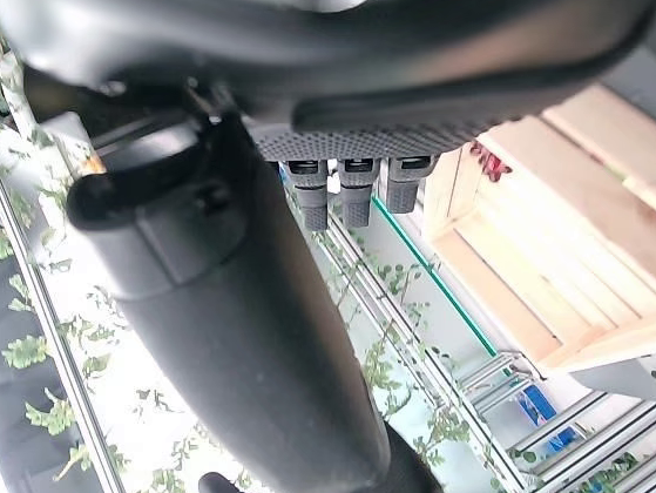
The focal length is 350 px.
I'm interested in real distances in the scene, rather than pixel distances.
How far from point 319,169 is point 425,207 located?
494mm

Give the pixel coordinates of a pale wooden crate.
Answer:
(570, 220)

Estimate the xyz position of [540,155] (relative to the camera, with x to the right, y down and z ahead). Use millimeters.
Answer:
(223, -95, 389)

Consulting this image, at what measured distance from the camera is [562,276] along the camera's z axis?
0.626m

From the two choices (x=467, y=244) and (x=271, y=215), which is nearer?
(x=271, y=215)

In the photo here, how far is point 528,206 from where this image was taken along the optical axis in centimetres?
59.1

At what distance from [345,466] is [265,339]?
51 millimetres

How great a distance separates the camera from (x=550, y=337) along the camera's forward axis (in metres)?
0.654

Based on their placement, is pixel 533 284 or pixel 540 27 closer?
pixel 540 27

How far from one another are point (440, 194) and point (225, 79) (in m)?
0.580

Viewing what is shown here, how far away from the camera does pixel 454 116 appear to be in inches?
2.46

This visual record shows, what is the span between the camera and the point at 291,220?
8.2 centimetres

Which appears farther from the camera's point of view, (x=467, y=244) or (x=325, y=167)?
(x=467, y=244)

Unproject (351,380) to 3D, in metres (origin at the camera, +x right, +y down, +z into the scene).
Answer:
(0.007, 0.039, 0.101)

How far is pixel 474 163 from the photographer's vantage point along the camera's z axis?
57.9cm

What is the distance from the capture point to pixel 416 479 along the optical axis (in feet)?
0.861

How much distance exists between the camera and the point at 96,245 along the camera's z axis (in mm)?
64

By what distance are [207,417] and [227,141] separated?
0.068 metres
